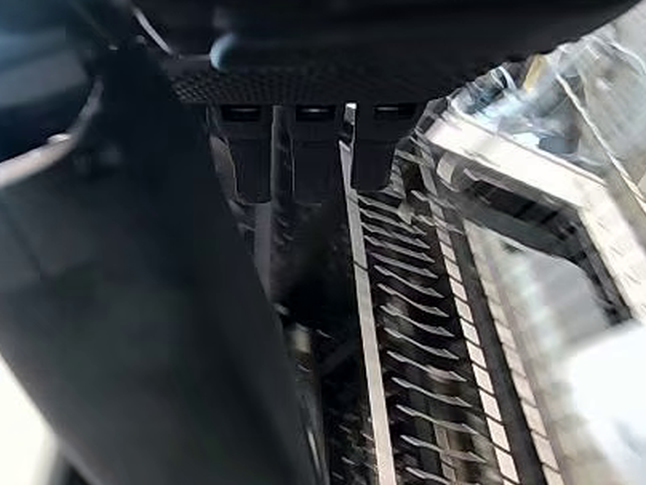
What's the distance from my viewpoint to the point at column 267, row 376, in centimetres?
7.4 centimetres.

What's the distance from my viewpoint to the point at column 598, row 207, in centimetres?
77.0 centimetres.

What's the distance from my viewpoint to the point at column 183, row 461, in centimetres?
7.1 centimetres.

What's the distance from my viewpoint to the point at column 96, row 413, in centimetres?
6.3 centimetres.

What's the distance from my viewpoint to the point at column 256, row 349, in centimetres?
7.1 centimetres.

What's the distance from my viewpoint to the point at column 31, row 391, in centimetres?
6.1 centimetres.

